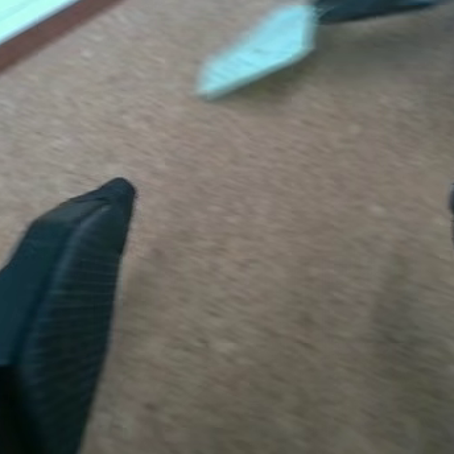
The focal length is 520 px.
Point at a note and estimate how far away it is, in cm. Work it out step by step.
Pixel: (258, 56)
Edges: (197, 80), (316, 20)
Size in pixels = sqrt((316 - 197)**2 + (80 - 20)**2) = 133 px
Real size ~ 5.3 cm
Distance from the camera = focal length * real size / size in pixels = 520 * 5.3 / 133 = 20.7 cm
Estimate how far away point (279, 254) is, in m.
0.146
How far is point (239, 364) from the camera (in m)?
0.124
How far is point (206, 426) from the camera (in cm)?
11.4
